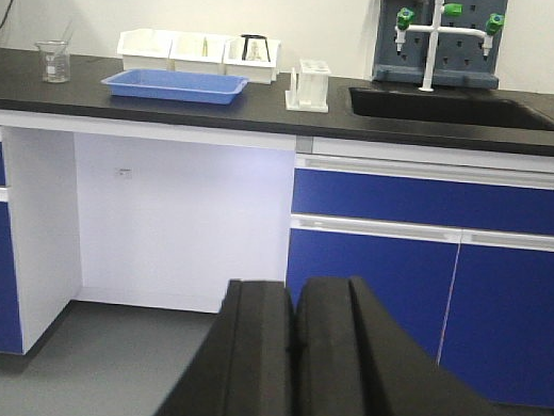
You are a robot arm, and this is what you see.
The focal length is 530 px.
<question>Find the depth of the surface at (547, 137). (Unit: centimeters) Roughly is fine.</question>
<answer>Approx. 115 centimeters</answer>
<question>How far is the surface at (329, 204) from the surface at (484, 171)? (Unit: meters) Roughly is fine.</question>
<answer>Approx. 0.34 meters</answer>
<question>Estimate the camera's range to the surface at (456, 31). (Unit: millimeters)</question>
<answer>Approx. 1548 millimeters</answer>
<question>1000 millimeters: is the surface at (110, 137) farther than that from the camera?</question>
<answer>Yes</answer>
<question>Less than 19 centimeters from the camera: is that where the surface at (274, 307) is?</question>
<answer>Yes</answer>
